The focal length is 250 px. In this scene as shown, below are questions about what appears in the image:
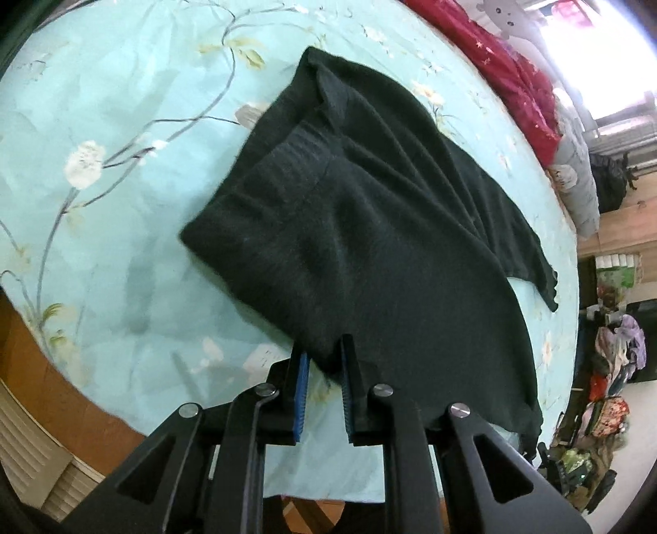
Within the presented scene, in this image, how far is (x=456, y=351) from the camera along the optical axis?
20.0cm

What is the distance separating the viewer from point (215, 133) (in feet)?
0.463

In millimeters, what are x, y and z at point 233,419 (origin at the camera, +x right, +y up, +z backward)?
(-27, -41, -61)

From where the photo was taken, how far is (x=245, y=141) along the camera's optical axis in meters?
0.139

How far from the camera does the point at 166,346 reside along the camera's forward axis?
0.375ft

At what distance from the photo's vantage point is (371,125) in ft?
0.589

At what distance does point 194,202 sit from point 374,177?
4.91 inches

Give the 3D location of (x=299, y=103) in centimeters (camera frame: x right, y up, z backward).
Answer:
(-2.0, 12.9, -15.6)

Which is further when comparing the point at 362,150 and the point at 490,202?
the point at 490,202

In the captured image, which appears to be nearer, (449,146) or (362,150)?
(362,150)

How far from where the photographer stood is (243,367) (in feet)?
0.418

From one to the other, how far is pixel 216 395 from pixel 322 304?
0.079m

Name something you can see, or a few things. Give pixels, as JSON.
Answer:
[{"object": "light-blue flowered bed sheet", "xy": [123, 123]}, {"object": "red quilt", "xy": [513, 69]}]

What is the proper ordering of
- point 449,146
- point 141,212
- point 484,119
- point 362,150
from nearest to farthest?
point 141,212
point 362,150
point 449,146
point 484,119

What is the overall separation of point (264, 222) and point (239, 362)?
0.077 meters

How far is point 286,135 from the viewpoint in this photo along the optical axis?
0.476ft

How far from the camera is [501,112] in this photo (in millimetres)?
479

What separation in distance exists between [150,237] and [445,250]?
0.216 meters
